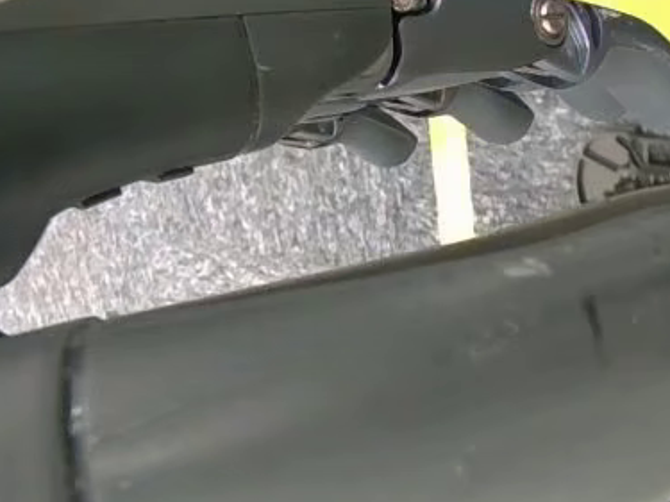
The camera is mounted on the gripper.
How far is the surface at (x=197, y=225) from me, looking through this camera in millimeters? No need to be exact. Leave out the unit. 1054
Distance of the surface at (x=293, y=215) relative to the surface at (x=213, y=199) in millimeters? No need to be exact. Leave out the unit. 134
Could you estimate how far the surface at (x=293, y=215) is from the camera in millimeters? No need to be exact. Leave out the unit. 926
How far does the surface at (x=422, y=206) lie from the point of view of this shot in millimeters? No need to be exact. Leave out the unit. 784
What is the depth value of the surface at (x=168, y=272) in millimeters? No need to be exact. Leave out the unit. 1146
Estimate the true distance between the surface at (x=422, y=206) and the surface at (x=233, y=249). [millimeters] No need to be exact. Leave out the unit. 325
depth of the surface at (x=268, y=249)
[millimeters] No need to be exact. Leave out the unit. 979
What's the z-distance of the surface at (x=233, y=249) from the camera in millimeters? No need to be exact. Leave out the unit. 1025
